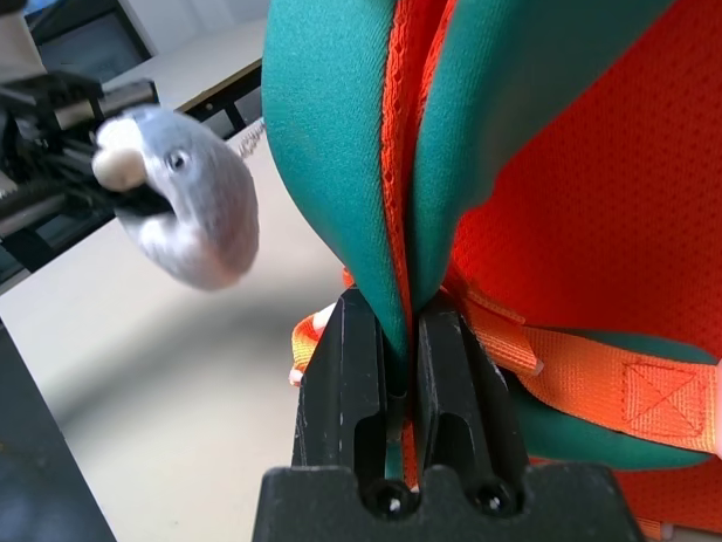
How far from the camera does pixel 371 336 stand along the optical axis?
0.096 metres

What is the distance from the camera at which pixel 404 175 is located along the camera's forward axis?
0.310 ft

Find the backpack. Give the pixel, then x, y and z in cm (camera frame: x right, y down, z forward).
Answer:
(337,129), at (-0.5, -3.0, 9.7)

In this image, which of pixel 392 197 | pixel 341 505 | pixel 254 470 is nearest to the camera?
pixel 341 505

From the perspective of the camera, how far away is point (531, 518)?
0.060 m

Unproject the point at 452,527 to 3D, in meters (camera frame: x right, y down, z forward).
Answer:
(0.012, 0.032, 0.058)

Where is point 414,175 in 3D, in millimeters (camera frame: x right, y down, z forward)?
(11, -19, 94)

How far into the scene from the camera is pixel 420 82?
87 millimetres

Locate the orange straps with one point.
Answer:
[583,370]

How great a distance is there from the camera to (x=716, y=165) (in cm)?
14.5

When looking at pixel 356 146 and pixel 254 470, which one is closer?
pixel 356 146

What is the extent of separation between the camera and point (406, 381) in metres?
0.105

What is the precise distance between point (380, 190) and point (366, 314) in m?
0.027

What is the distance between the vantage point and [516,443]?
77 mm

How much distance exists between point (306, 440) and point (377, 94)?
0.065 meters

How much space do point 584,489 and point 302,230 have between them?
427mm

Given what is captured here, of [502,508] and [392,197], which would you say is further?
[392,197]

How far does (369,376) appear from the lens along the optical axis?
8.6cm
